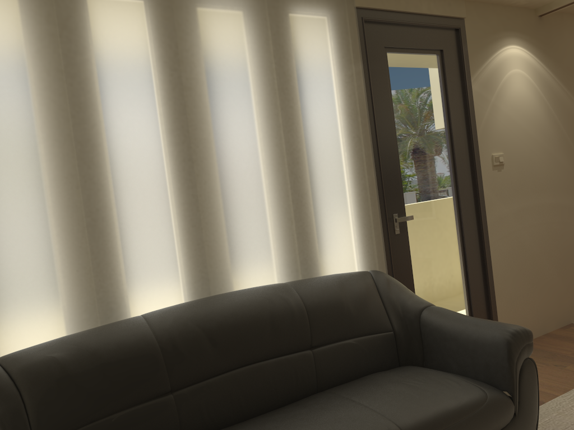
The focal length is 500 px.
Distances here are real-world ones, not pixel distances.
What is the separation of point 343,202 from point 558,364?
1.87 metres

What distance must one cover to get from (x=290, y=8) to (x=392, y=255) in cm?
163

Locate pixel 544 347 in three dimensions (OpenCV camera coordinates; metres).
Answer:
(1.91, 0.98, 3.68)

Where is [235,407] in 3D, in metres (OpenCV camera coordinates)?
(-0.22, 0.81, 2.10)

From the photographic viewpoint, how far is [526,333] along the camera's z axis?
2186mm

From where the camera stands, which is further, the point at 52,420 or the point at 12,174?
the point at 12,174

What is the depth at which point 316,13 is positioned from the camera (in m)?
2.93

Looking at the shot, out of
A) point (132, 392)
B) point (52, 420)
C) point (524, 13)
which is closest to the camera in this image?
point (52, 420)

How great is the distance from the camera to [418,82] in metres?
3.43

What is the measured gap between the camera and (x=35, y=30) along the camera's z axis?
2.18m

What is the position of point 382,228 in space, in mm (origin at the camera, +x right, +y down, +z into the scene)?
(606, 87, 3154)

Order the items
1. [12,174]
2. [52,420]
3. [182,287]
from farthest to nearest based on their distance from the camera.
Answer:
[182,287]
[12,174]
[52,420]

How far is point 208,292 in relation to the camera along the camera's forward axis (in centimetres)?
254

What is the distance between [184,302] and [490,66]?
2.85 meters

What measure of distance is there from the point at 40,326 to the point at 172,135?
1061 mm

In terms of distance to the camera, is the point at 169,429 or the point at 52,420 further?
the point at 169,429

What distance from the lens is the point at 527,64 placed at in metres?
3.96

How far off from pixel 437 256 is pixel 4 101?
274cm

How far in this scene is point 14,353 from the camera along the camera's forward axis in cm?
193

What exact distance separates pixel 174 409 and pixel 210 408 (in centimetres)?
15

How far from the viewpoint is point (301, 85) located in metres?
2.86

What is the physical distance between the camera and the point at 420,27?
3.41 meters
